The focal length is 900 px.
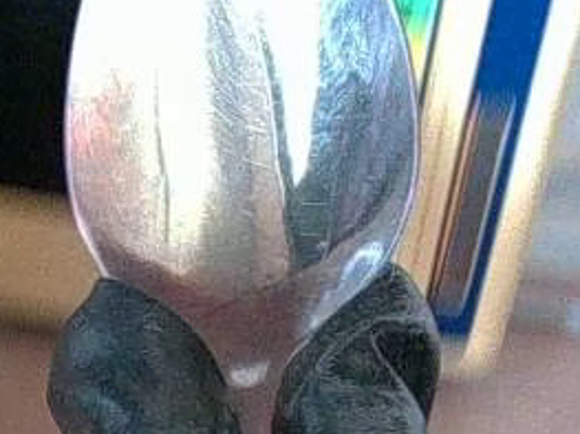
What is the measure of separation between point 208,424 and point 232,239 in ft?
0.098

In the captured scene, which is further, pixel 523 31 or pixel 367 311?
pixel 523 31

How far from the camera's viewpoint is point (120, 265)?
4.00 inches

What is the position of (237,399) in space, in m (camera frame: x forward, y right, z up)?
(0.093, -0.006, -0.019)

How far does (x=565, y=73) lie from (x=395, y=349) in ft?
0.759

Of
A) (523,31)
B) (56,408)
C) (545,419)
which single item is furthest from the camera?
(545,419)

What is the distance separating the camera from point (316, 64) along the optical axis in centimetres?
10.1

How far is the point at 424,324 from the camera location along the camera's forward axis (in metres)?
0.094

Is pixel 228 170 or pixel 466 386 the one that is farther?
pixel 466 386

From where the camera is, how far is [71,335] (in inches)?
3.68

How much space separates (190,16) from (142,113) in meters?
0.012

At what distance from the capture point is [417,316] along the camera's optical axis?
95 mm

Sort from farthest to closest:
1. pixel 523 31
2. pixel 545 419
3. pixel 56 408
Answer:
pixel 545 419
pixel 523 31
pixel 56 408

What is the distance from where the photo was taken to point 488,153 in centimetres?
30.6

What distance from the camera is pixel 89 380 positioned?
8.3 centimetres

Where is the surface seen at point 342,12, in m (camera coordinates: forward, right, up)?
(0.103, 0.006, 0.022)

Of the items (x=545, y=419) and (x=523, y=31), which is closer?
(x=523, y=31)

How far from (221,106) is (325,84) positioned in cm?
1.2

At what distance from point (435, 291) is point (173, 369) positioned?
0.814 ft

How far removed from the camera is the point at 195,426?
7.2 cm

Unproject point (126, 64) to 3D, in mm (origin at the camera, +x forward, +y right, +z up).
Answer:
(104, -19, 17)

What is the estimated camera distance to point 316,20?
10.1 centimetres

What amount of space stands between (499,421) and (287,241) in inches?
10.81
